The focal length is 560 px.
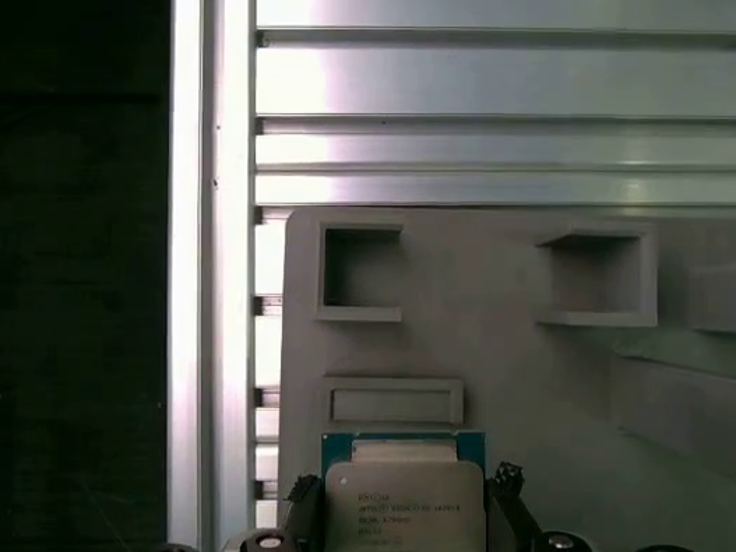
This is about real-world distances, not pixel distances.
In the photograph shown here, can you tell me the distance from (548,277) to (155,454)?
1.00m

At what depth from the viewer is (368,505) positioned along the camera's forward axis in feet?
0.48

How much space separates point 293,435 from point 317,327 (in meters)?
0.05

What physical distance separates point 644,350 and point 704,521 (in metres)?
0.08

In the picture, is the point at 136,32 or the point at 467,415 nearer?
the point at 467,415

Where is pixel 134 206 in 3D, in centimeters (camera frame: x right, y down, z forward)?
(-45.2, -13.5, 107.0)

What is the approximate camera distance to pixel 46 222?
1068 millimetres

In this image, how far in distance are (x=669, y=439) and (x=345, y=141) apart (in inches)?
6.89

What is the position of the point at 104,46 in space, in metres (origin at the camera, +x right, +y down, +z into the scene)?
(-0.521, -0.452, 1.083)

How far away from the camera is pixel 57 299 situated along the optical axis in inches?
41.78

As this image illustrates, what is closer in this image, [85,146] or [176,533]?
[176,533]

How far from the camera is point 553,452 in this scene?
237 millimetres

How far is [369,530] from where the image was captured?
146 millimetres

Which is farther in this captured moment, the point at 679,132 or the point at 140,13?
the point at 140,13

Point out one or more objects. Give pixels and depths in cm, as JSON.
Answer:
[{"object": "cpu", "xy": [407, 537], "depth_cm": 14.5}, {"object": "grey fixture", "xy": [510, 366], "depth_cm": 23.8}]

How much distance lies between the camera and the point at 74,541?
103.8cm

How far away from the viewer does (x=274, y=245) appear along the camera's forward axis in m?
0.24

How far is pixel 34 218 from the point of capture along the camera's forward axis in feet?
3.50
